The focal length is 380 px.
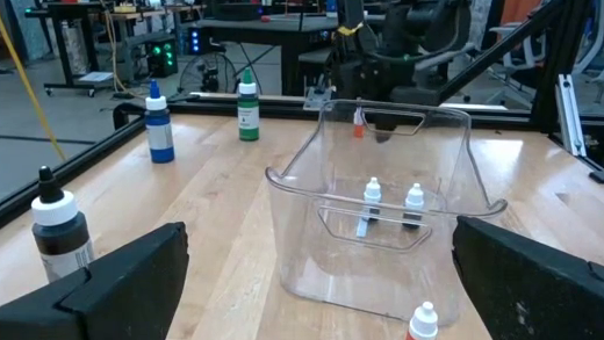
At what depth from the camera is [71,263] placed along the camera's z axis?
26.7 cm

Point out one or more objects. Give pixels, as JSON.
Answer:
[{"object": "bin", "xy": [374, 196]}]

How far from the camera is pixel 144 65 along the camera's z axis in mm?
4009

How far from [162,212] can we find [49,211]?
0.167 metres

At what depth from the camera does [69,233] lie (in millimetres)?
260

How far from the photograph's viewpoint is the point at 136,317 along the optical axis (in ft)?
0.246

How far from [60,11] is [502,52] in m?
3.990

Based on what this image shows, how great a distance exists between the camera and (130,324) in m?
0.073

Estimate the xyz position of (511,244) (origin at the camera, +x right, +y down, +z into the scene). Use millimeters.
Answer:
(46, 17, 86)

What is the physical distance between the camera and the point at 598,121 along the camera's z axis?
2.262ft

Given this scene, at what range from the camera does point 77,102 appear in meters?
3.496

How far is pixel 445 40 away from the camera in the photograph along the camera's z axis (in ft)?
1.585

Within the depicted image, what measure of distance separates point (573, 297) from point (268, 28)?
1.094 metres

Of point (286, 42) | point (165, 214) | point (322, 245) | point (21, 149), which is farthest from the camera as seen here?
point (21, 149)

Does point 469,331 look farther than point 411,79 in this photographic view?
No

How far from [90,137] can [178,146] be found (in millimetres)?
2570

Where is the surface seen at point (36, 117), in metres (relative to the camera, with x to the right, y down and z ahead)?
(-2.299, -0.452, 3.105)

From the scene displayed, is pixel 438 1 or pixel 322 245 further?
pixel 438 1
